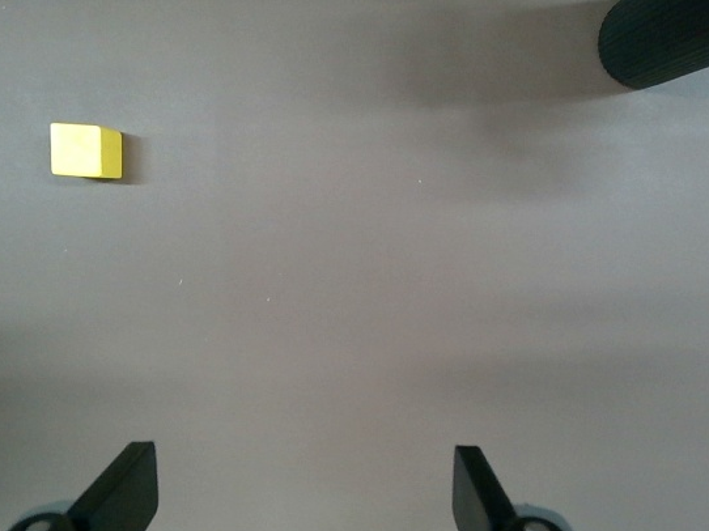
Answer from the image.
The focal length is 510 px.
If the gripper drifted off the yellow block seen at [83, 148] and ended up over the black cylinder seen at [690, 20], which way did it drift, right or left?
Right
Should an alarm that triggers when the black cylinder seen at [690, 20] is right of the gripper in the camera view stay silent?
No
Is a small leftward camera yaw a good way to centre the yellow block seen at [83, 148]?
Yes
